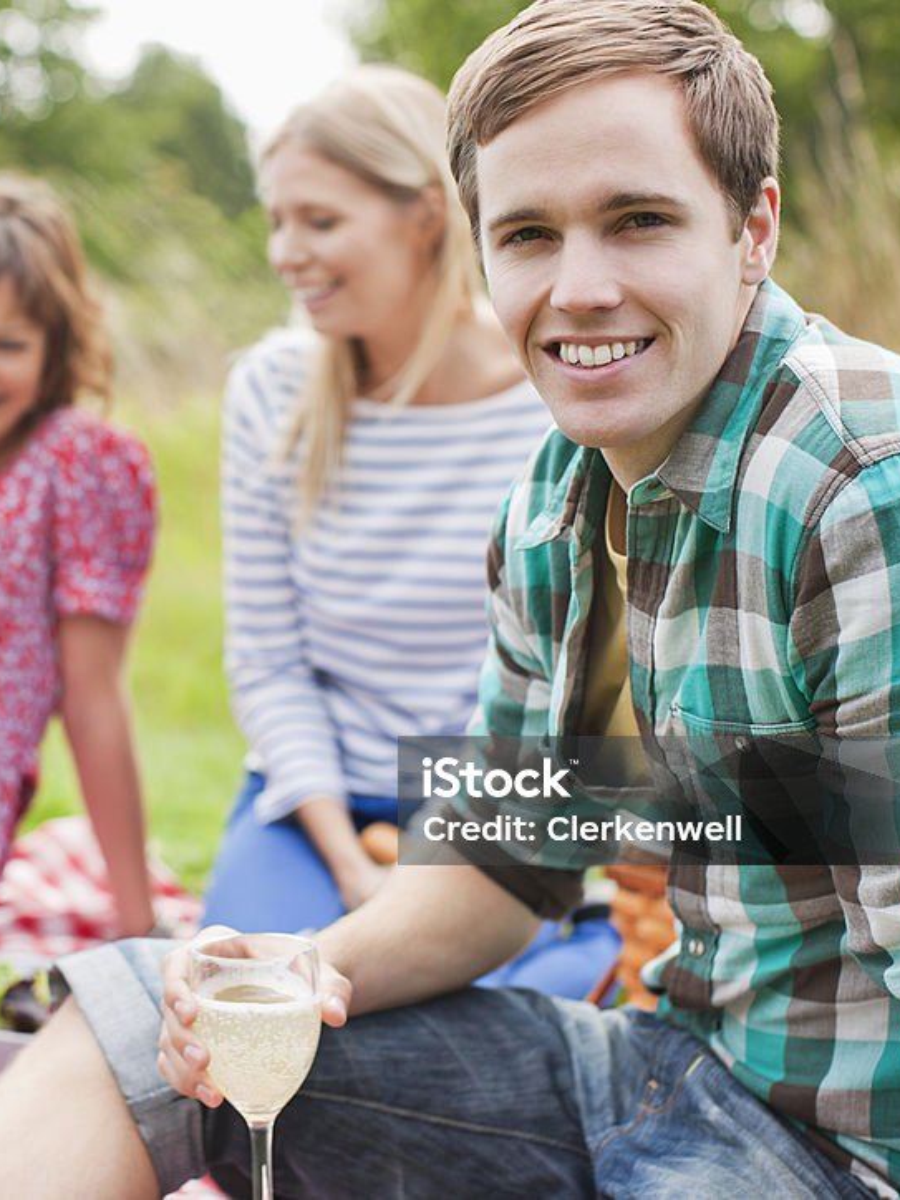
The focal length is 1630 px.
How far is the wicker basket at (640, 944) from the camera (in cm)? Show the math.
Edges: (637, 865), (650, 1007)
Real size ~ 23.8 cm
Apparent size = sqrt((650 - 637)**2 + (1007 - 865)**2) = 143 px
Depth = focal length * real size / apparent size = 1630 * 23.8 / 143 = 271.3 cm
